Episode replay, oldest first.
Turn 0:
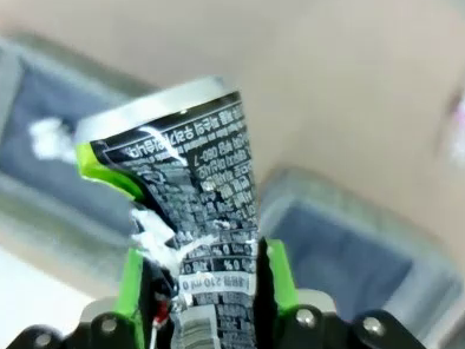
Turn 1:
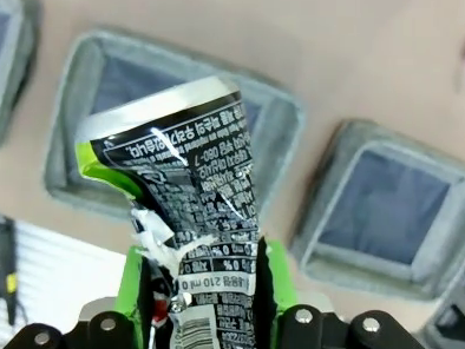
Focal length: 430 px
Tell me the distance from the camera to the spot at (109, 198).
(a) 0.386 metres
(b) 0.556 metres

b

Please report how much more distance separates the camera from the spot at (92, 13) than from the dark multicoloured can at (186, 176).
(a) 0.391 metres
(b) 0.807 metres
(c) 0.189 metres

a

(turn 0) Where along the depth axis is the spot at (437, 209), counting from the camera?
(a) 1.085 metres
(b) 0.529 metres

b

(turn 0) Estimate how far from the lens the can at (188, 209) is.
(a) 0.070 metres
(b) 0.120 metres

b

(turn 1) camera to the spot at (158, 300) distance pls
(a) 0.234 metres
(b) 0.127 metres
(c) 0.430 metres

b

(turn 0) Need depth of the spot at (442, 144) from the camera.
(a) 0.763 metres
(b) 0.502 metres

b

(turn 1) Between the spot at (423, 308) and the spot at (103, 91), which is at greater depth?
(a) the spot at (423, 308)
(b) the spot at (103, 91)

a

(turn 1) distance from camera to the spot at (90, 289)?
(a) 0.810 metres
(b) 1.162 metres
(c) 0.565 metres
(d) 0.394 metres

a

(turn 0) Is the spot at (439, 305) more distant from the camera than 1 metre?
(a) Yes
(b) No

b

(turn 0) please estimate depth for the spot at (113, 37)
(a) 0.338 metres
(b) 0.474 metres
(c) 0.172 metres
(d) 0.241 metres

b

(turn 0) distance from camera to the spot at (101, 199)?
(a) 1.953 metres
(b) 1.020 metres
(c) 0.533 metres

c

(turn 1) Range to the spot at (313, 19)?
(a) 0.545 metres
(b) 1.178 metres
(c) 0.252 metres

a

